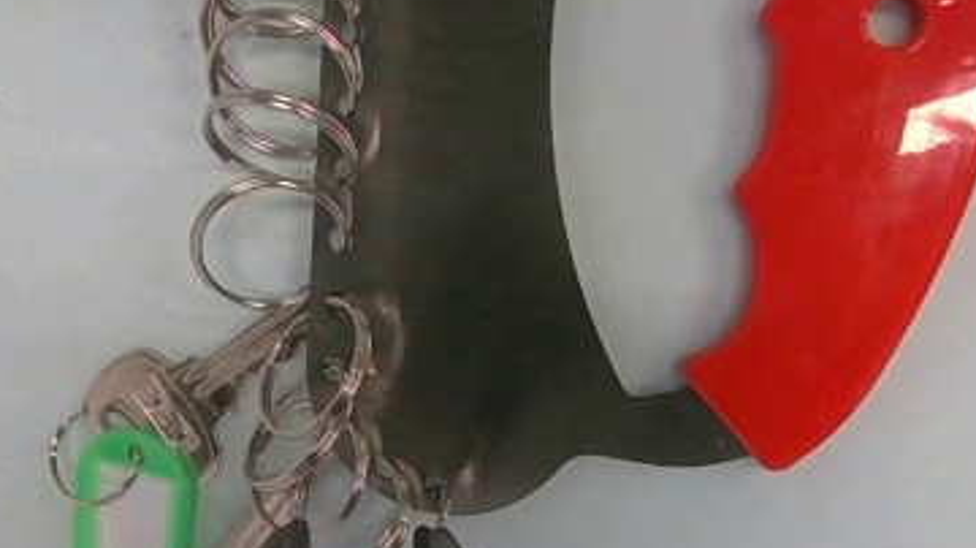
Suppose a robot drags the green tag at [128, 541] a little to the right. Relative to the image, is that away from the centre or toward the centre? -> toward the centre
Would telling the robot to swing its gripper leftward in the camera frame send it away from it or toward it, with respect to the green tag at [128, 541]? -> toward it
